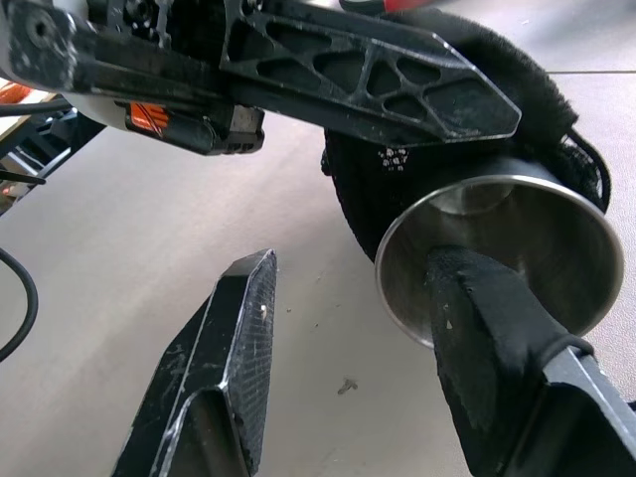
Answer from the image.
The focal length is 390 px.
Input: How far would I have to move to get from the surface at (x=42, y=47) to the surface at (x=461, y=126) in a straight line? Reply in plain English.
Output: ~85 millimetres
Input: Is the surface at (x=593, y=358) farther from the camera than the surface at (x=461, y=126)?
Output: no
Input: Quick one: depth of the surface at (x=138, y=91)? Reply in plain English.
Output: Roughly 84 millimetres.
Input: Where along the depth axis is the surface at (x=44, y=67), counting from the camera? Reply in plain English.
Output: It's 73 millimetres away.
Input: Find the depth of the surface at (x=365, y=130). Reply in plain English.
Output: Estimated at 89 millimetres.
